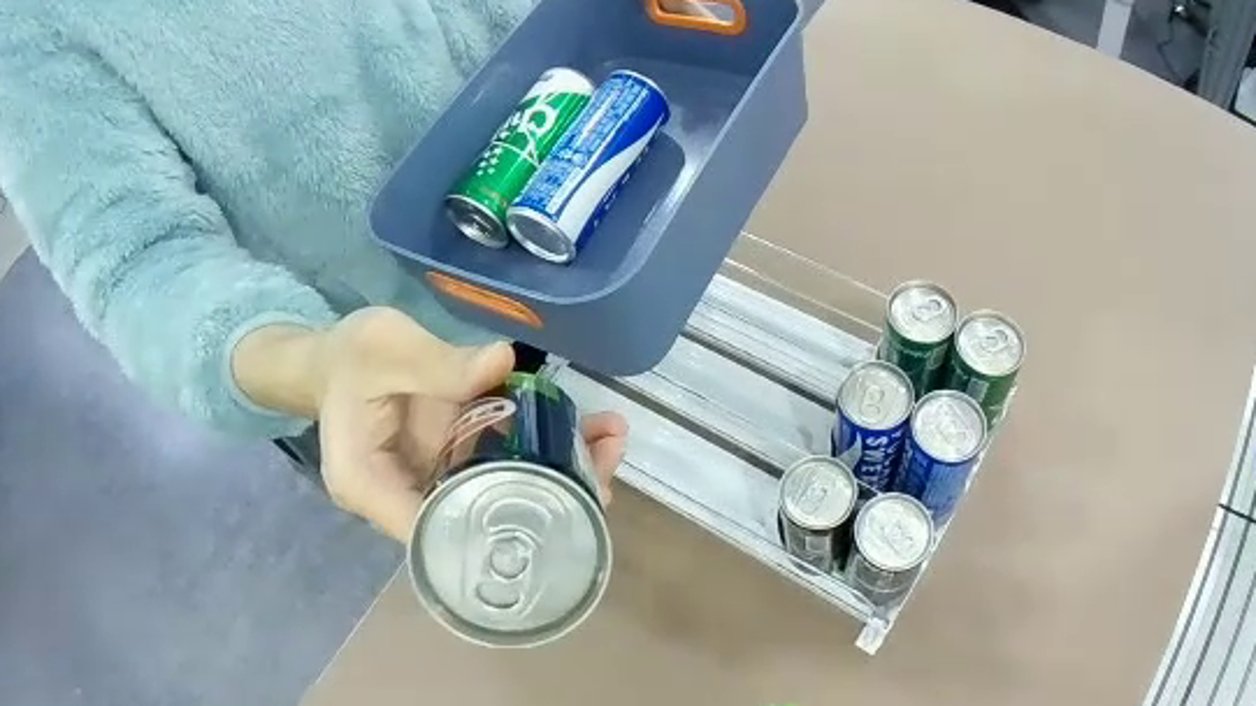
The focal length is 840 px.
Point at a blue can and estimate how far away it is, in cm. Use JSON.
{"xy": [556, 217], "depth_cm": 48.7}
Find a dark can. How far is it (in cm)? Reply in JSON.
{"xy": [818, 486], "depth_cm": 52.4}
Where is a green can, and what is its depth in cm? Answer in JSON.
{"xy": [477, 200], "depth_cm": 51.3}
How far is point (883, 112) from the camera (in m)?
0.773
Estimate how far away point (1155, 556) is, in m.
0.540
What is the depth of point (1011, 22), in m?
0.779
